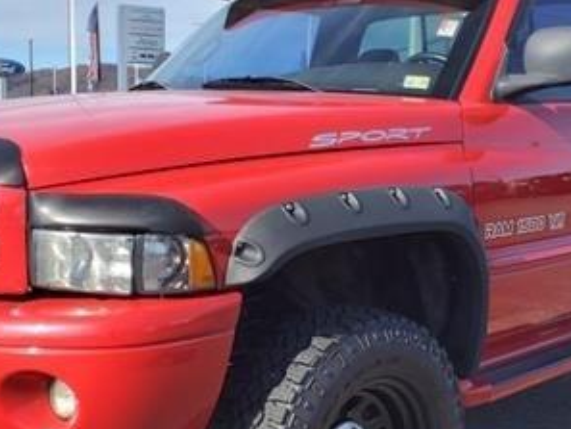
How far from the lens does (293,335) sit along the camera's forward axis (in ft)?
8.42

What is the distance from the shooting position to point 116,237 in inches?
89.2

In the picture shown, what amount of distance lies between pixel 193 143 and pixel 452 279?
103cm

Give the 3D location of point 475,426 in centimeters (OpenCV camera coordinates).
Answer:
(83, 93, 421)

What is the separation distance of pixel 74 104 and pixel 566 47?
61.6 inches

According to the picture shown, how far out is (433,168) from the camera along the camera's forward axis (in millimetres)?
2889

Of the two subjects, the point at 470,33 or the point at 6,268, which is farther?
the point at 470,33

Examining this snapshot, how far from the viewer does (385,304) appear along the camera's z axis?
3.17 m

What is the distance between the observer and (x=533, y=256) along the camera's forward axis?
3.29 metres

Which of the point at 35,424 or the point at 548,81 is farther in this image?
the point at 548,81

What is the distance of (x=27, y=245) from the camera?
90.9 inches

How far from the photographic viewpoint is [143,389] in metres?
2.22

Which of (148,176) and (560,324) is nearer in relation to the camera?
(148,176)

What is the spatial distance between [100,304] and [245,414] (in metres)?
0.50

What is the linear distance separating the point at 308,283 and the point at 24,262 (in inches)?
36.3

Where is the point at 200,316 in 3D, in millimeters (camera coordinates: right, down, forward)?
(-196, 237, 2273)

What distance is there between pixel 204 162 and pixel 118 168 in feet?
0.74

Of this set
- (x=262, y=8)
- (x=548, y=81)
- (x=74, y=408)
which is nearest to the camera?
(x=74, y=408)

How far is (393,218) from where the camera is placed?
8.58 feet

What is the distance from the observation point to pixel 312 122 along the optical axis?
2699mm

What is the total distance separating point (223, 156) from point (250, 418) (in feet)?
2.20

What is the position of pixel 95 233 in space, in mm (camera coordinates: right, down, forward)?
(-438, 44, 2274)

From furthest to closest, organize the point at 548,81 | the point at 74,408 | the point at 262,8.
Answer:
the point at 262,8 > the point at 548,81 > the point at 74,408
